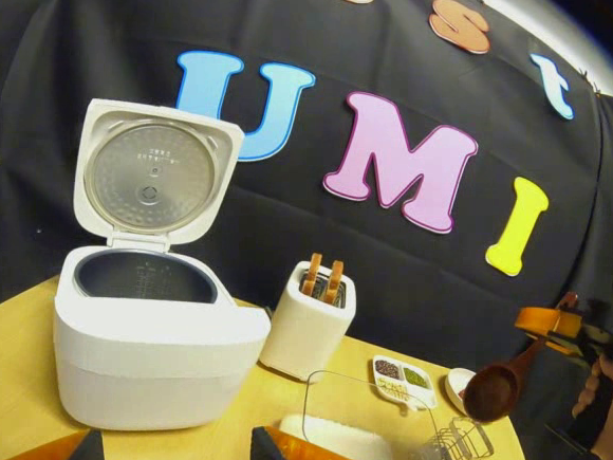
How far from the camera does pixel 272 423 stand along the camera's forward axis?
42.5 centimetres

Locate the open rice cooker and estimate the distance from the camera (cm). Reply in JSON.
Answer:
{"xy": [154, 344], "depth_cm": 25.4}

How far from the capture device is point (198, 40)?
2.323 feet

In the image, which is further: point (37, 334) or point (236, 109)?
point (236, 109)

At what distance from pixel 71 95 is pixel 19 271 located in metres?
0.601

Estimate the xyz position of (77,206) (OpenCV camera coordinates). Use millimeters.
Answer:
(-337, -52, 425)

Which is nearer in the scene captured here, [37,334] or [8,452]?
[8,452]

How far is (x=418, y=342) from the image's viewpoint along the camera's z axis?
82.0 centimetres

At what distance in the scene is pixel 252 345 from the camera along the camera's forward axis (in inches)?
12.52

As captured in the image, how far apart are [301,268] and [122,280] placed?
337mm

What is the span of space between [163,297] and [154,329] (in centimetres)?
27.2

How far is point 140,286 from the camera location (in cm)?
49.9

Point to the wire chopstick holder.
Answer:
[454,447]

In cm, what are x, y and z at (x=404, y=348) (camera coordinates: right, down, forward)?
(28.0, 32.5, 82.2)

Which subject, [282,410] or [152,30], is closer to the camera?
[282,410]

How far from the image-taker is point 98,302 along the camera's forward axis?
0.854ft

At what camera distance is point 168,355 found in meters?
0.265

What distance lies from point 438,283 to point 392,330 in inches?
6.86

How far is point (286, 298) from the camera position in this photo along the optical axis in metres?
0.535

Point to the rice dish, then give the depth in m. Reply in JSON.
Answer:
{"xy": [361, 412], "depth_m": 0.521}
